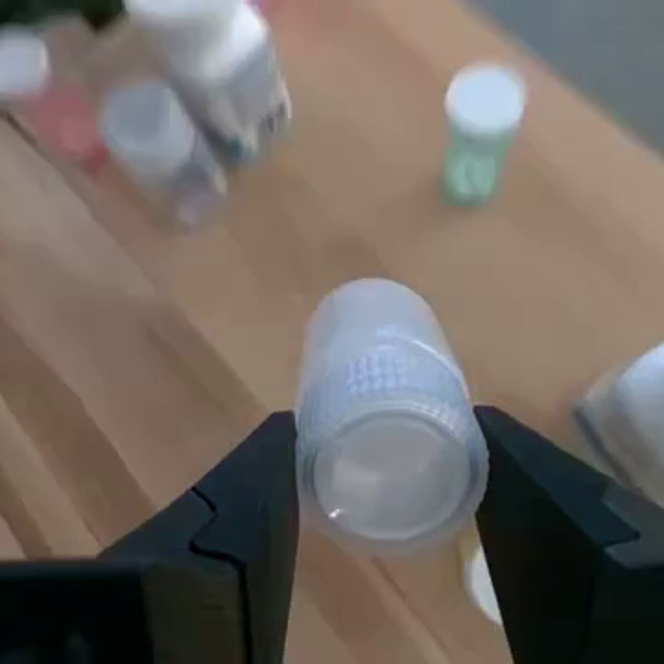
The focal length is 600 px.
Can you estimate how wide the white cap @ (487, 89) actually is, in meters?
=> Just about 0.026 m.
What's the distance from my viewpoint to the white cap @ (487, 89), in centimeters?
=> I'd estimate 20.3 cm.
